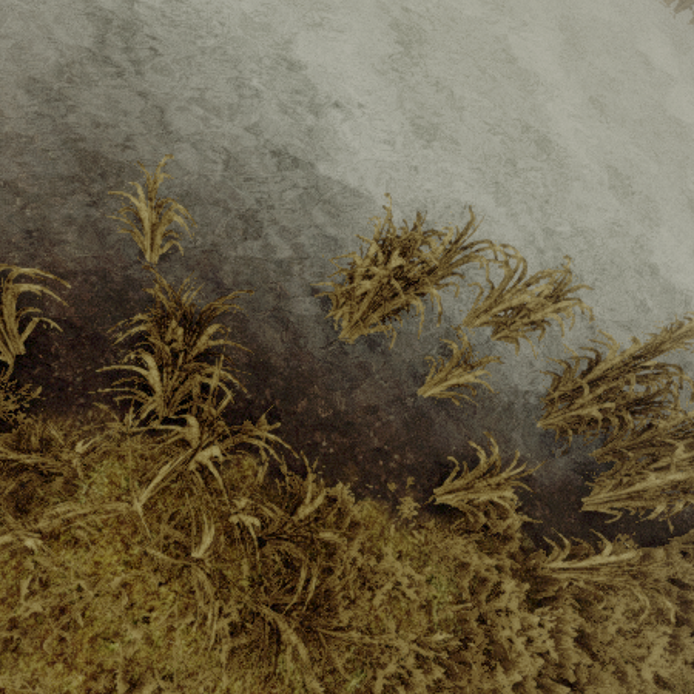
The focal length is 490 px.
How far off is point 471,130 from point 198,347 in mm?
6797

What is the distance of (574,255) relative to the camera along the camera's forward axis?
326 inches

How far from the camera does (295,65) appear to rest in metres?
7.50

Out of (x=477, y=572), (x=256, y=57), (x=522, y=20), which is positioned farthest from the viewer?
(x=522, y=20)

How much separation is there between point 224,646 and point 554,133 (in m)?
10.0

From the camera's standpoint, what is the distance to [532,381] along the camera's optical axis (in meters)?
6.80

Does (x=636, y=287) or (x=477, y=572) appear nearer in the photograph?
(x=477, y=572)

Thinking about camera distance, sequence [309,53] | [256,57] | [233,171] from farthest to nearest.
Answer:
[309,53] > [256,57] > [233,171]

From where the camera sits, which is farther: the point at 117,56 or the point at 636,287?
the point at 636,287

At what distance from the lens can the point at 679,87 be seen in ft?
41.1

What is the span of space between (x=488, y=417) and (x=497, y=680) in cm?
275

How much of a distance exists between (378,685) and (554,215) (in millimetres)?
7489

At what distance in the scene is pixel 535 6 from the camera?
11348 millimetres

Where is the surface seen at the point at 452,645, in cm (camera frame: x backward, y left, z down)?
(-491, -103, 288)

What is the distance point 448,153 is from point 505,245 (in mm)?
3249

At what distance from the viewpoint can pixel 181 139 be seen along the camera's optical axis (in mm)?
6137

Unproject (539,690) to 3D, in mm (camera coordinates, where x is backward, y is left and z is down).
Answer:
(-4783, -1810, 3222)

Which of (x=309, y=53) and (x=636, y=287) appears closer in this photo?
(x=309, y=53)

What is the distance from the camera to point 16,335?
420 cm

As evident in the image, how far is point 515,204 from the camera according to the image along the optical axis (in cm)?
825

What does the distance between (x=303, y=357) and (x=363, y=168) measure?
10.7ft

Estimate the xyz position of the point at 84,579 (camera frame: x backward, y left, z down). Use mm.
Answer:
(-4117, 2142, 1880)

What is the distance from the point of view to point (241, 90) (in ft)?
22.5
